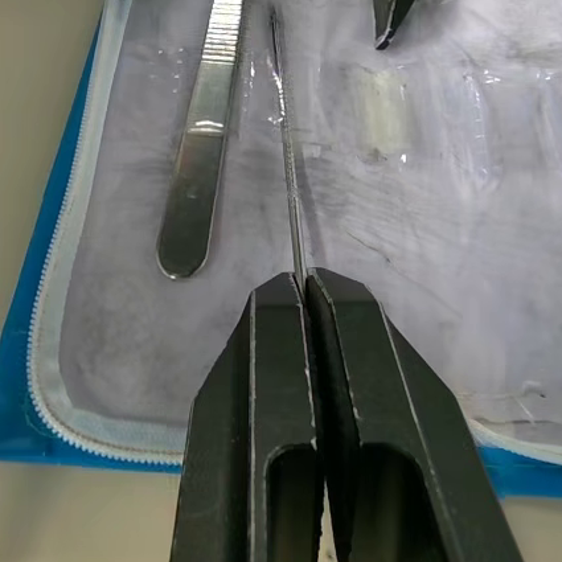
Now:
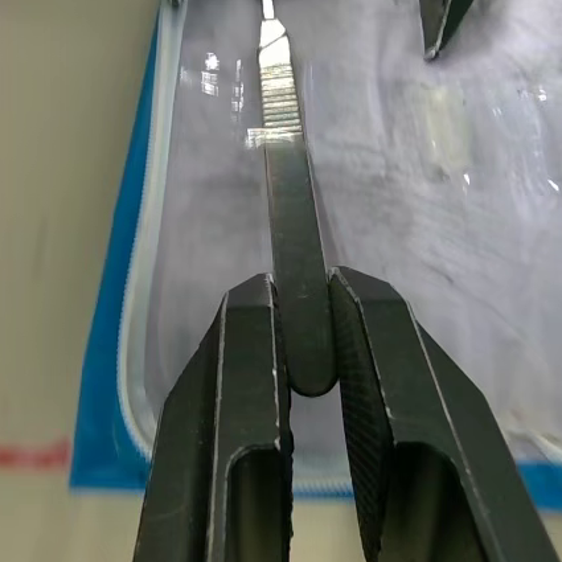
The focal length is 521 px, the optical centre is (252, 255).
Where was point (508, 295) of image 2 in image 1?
[443, 276]
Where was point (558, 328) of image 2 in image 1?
[494, 309]
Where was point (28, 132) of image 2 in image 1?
out of view
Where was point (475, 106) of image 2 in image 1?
[417, 91]
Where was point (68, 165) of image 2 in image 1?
[2, 148]
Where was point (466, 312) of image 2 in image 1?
[398, 292]
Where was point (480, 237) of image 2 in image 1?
[417, 218]
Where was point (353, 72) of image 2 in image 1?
[295, 58]
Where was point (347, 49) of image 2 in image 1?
[289, 36]
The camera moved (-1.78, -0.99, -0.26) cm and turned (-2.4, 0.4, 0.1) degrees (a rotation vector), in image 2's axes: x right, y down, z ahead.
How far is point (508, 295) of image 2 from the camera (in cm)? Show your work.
Match in image 1: (443, 276)
Lens distortion: small
Corrected for the turn = (443, 276) rotated by (2.4, -0.4, -0.1) degrees = (439, 254)
Parallax in x = 439 - 508 = -69 px
Pixels from centre = 439 - 252 = 187 px
Depth = (focal length * move right - pixels from centre * move ahead) / parallax = (521 * (-1.78) - 187 * (-0.26)) / (-69) = (-927.38 - (-48.62)) / (-69) = -878.76 / (-69) = 12.7 cm
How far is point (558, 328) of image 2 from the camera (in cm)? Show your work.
Match in image 1: (494, 309)
Lens distortion: small
Corrected for the turn = (494, 309) rotated by (2.4, -0.4, -0.1) degrees = (489, 286)
Parallax in x = 489 - 558 = -69 px
Pixels from centre = 489 - 252 = 237 px
Depth = (focal length * move right - pixels from centre * move ahead) / parallax = (521 * (-1.78) - 237 * (-0.26)) / (-69) = (-927.38 - (-61.62)) / (-69) = -865.76 / (-69) = 12.5 cm
